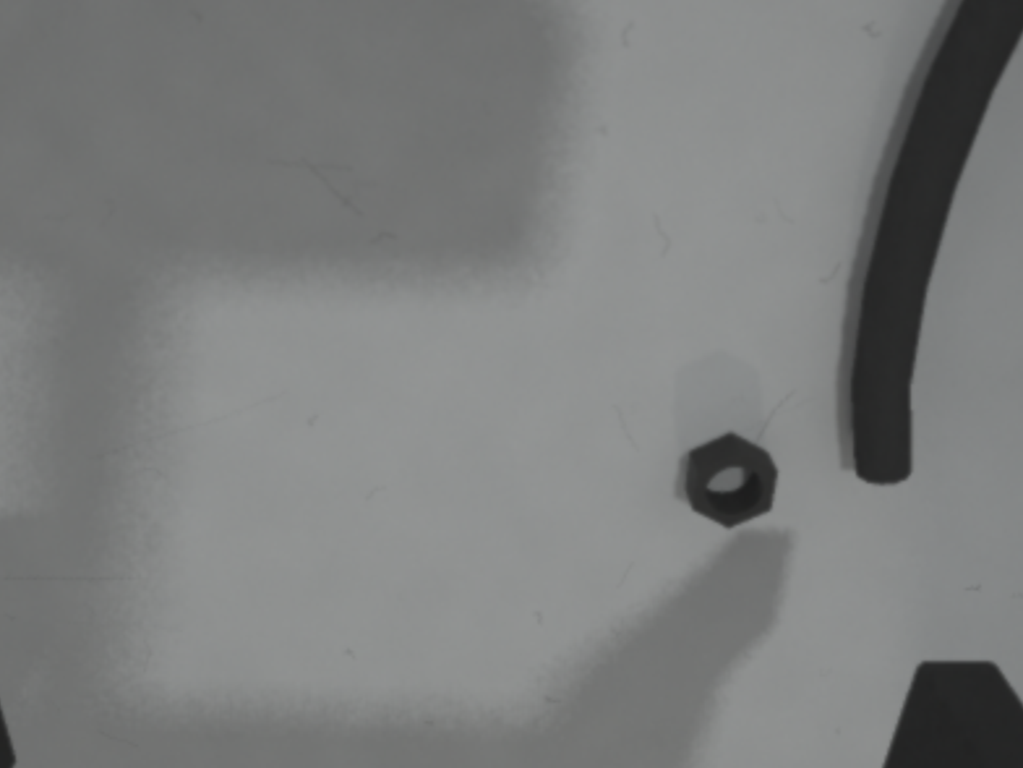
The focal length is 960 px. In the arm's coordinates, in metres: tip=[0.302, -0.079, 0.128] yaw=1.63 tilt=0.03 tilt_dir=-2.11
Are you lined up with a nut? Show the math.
Nut: pixel (739, 497)
Going straight down, the gripper lands at: (456, 507)
Error right in the image: about 0.035 m
Error up in the image: about 0.004 m
Image right, in the arm's axes = (cos(yaw), sin(yaw)) = (cos(1.63), sin(1.63)) = (-0.059, 0.998)
Image up, in the arm's axes = (-sin(yaw), cos(yaw)) = (-0.998, -0.059)
Move = error right * image right + error up * image up = 0.035 * (-0.059, 0.998) + 0.004 * (-0.998, -0.059) = (-0.006, 0.035) m
Target = tip + move = (0.302, -0.079) + (-0.006, 0.035) = (0.296, -0.044) m
Distance to move = sqrt((-0.006)^2 + 0.035^2) = 0.036 m
Lined up (within 0.02 m)? 0.036 >= 0.02, so no
